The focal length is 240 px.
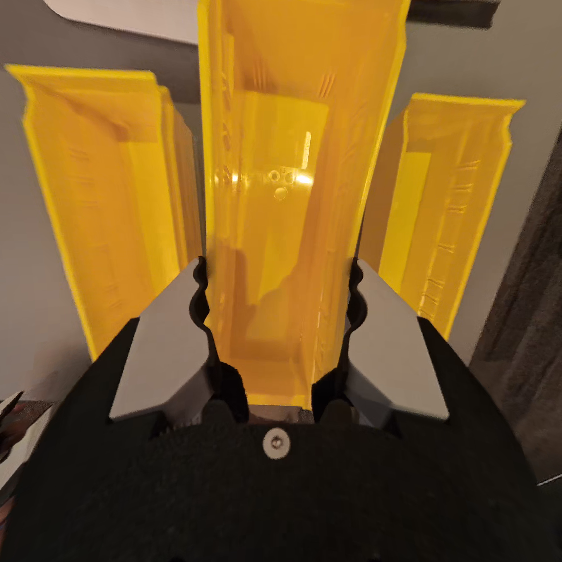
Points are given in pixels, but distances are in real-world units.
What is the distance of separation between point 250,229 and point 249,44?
12.8 cm

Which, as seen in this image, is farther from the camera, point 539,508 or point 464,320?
point 464,320

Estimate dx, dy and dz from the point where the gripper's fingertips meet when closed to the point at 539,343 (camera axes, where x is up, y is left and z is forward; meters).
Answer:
(-0.331, -1.316, 1.046)

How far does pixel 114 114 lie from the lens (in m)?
0.238

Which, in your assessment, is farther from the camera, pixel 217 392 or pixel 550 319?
pixel 550 319

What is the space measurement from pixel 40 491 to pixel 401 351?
0.091 m

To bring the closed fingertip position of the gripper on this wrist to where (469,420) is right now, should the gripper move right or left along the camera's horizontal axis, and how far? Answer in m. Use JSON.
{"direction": "right", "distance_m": 0.046}

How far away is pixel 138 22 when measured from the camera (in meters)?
0.262

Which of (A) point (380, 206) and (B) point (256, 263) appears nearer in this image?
(B) point (256, 263)

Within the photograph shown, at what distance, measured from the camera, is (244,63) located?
0.170 meters

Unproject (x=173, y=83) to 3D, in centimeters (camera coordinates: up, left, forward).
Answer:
(23.8, 13.0, 28.4)

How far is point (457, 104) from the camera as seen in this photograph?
21.7 centimetres

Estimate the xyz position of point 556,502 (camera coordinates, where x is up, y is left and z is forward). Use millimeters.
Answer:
(-1580, -1972, 1685)

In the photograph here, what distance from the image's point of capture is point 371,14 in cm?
12.8

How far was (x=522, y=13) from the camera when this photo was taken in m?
0.274

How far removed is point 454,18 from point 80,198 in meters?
0.459

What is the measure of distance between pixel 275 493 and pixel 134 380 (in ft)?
0.155

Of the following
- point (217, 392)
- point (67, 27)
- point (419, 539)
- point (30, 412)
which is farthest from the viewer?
point (30, 412)

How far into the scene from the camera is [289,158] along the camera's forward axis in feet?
0.687

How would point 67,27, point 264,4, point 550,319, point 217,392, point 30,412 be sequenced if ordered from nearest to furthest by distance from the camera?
point 217,392, point 264,4, point 67,27, point 30,412, point 550,319

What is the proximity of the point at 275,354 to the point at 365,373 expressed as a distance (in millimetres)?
201

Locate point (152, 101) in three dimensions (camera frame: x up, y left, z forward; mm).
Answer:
(161, 115, 212)

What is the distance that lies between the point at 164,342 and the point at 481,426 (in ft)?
0.294

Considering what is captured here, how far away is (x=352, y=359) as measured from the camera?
7.2 centimetres

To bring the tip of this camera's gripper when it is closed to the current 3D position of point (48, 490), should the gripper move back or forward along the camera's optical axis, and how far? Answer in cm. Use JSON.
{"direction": "back", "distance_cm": 10.6}

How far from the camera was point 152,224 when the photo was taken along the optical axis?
0.318 m

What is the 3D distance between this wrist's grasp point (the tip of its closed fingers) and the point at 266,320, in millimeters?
118
